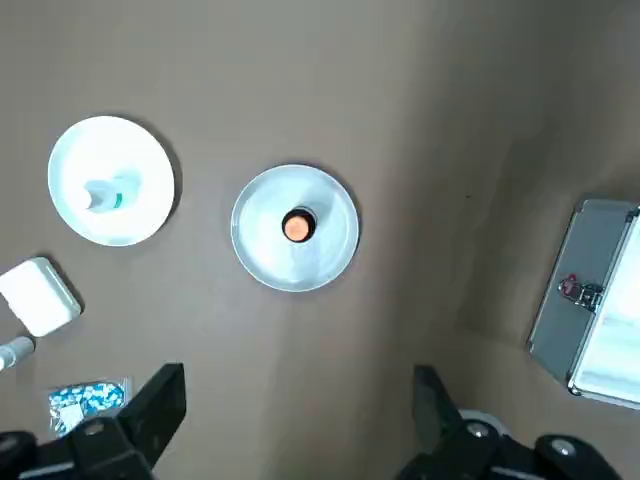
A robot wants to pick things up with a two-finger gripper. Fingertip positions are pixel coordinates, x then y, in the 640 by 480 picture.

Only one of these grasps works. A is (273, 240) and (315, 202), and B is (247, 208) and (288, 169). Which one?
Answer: A

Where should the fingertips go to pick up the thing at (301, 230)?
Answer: [[284, 242], [309, 205]]

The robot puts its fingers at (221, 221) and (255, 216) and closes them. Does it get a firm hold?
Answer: Yes

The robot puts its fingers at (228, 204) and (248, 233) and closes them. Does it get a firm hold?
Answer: No

